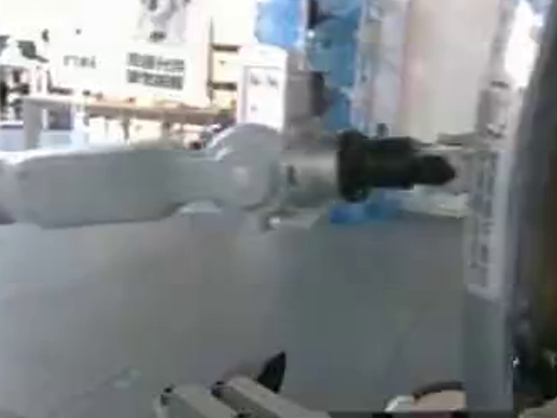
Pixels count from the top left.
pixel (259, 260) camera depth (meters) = 2.07
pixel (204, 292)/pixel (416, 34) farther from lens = pixel (416, 34)
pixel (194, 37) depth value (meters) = 3.36
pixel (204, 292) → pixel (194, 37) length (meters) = 2.09
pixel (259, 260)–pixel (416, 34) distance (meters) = 1.86
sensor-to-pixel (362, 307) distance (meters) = 1.62
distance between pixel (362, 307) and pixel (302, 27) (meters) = 2.01
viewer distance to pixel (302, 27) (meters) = 3.16
